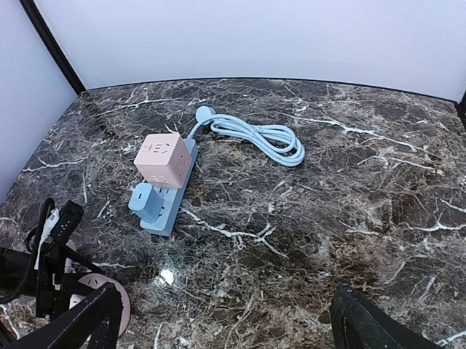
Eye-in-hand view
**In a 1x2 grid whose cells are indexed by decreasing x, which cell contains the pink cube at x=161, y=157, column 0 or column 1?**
column 1

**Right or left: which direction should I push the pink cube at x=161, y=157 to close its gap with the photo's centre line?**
right

